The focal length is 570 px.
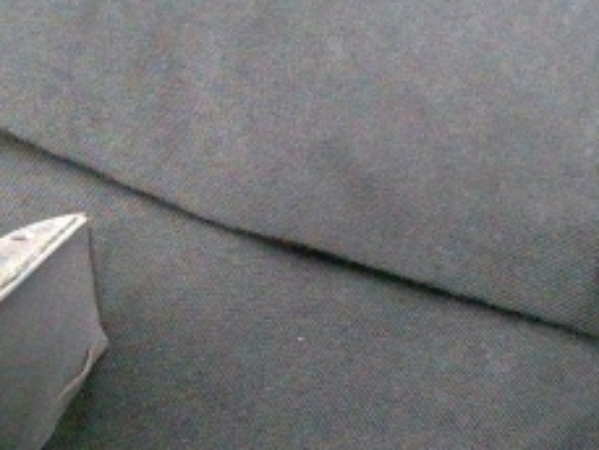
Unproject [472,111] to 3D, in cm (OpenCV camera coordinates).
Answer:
(3.5, -2.3, 11.4)

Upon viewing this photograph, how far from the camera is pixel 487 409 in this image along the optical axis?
0.093 m

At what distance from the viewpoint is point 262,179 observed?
108 millimetres

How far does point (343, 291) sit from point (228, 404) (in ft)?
0.090

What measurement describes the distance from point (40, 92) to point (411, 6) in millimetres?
84

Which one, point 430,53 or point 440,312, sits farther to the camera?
point 430,53

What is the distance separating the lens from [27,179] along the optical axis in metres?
0.111

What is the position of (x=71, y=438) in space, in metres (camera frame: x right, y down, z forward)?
(-0.036, 0.033, 0.090)

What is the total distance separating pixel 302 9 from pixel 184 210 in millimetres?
58

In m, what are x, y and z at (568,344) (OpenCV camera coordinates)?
(0.047, 0.021, 0.098)

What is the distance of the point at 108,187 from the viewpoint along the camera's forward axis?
111 mm

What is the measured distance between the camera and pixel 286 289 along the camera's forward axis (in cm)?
10.2

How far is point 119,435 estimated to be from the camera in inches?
3.57

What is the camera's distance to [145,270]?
10.2 cm

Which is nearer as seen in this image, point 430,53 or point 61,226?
point 61,226

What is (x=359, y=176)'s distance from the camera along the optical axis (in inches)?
4.23

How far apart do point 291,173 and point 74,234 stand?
41 mm

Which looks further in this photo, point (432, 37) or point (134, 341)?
point (432, 37)

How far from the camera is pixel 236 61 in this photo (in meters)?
0.122

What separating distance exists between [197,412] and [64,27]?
0.293 feet

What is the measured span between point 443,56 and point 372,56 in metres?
0.015
